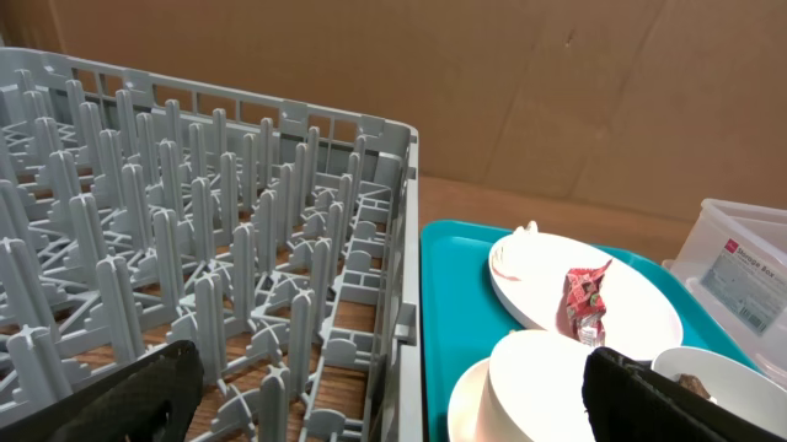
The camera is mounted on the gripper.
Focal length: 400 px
Is the gripper's left side, from the camera's view, the side facing the red wrapper? -> no
Suppose the red wrapper and a cup placed at the exact middle of the image trade positions. Which way does the red wrapper travel, right or left? -> left
